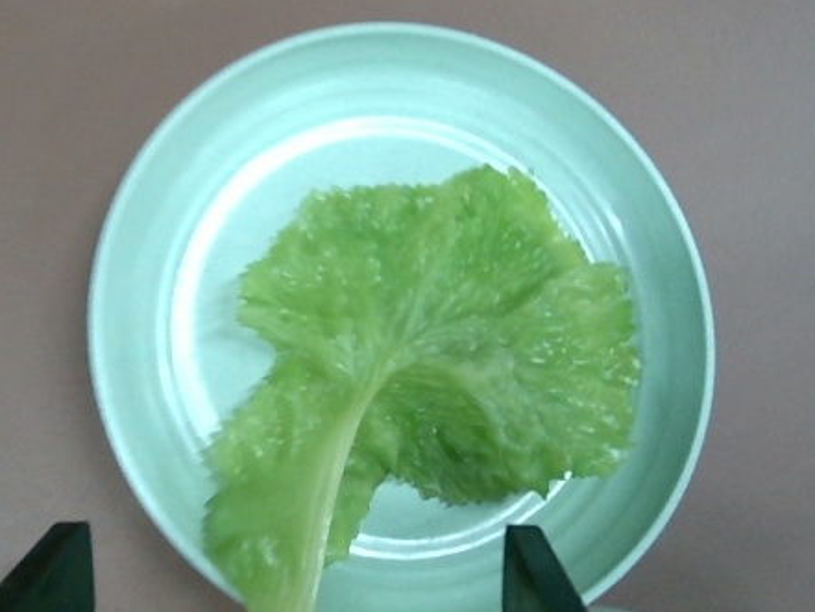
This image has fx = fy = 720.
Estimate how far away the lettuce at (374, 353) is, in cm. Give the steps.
Real size ≈ 10.7 cm
Edge pixels: (292, 224), (469, 502)
Size in the image = √((469 - 292)² + (502 - 224)²) = 330 px
Depth = focal length · real size / size in the image = 720 · 10.7 / 330 = 23.3 cm
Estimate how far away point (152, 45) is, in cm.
26.1
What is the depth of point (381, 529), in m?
0.222
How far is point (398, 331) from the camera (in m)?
0.232
